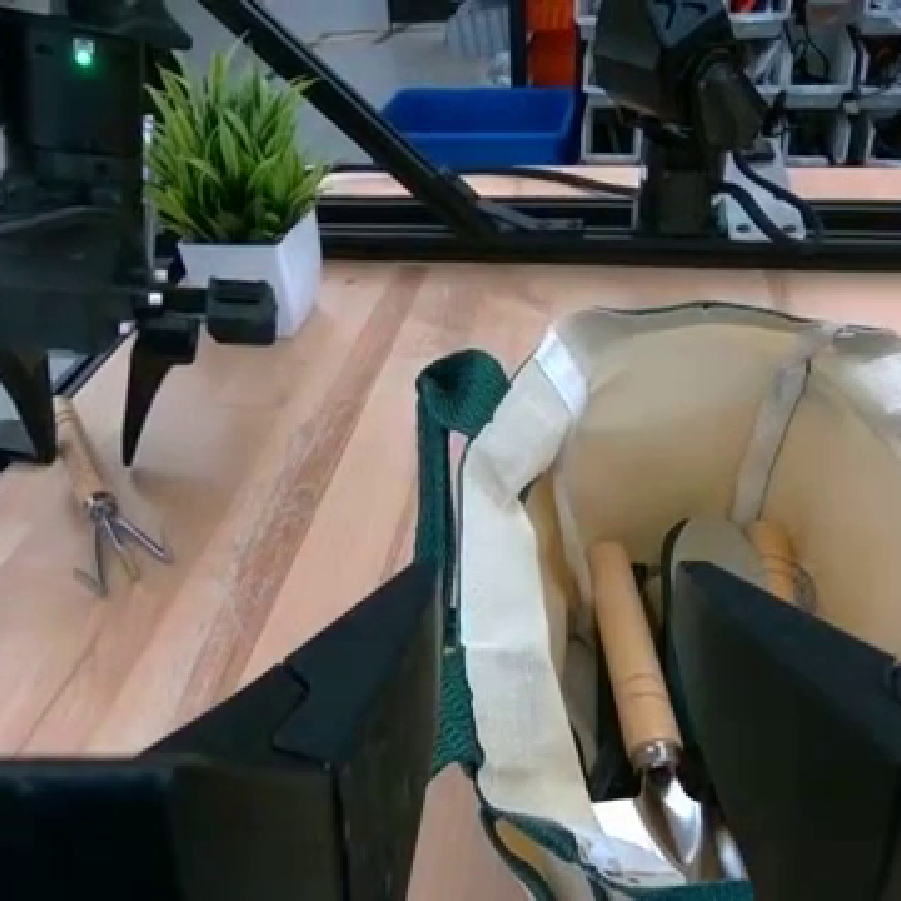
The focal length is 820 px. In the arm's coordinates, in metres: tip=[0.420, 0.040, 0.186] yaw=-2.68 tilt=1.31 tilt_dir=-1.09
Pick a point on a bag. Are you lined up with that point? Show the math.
Bag: at (704, 409)
Where the gripper would land if lowered vertically: (558, 818)
Offset right in the picture ≈ 0.060 m
Offset up in the picture ≈ 0.154 m
Picture right, in the arm's axes = (cos(yaw), sin(yaw)) = (cos(-2.68), sin(-2.68)) = (-0.895, -0.445)
Picture up, in the arm's axes = (-sin(yaw), cos(yaw)) = (0.445, -0.895)
Move = offset right * picture right + offset up * picture up = 0.060 * (-0.895, -0.445) + 0.154 * (0.445, -0.895) = (0.015, -0.165) m
Goal = tip + move = (0.420, 0.040) + (0.015, -0.165) = (0.435, -0.125) m
Distance to move = sqrt(0.015^2 + (-0.165)^2) = 0.166 m
Lined up (within 0.02 m)? 0.166 >= 0.02, so no
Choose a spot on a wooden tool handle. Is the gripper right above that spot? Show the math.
Wooden tool handle: at (649, 724)
Where the gripper would land if lowered vertically: (558, 818)
Offset right in the picture ≈ 0.033 m
Offset up in the picture ≈ 0.077 m
Picture right, in the arm's axes = (cos(yaw), sin(yaw)) = (cos(-2.68), sin(-2.68)) = (-0.895, -0.445)
Picture up, in the arm's axes = (-sin(yaw), cos(yaw)) = (0.445, -0.895)
Move = offset right * picture right + offset up * picture up = 0.033 * (-0.895, -0.445) + 0.077 * (0.445, -0.895) = (0.005, -0.084) m
Goal = tip + move = (0.420, 0.040) + (0.005, -0.084) = (0.425, -0.044) m
Distance to move = sqrt(0.005^2 + (-0.084)^2) = 0.084 m
Lined up (within 0.02 m)? 0.084 >= 0.02, so no
